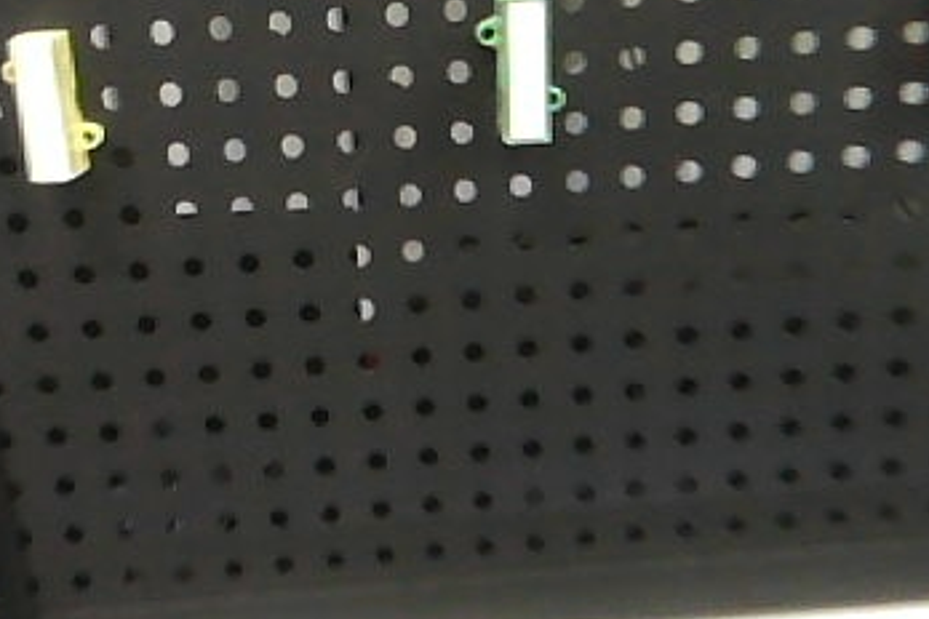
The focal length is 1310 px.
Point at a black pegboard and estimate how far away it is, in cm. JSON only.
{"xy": [340, 366], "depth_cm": 39.7}
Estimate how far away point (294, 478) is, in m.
0.408
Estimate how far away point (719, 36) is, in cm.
37.3
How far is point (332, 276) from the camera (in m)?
0.387
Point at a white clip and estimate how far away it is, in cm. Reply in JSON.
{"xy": [60, 140], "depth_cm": 35.5}
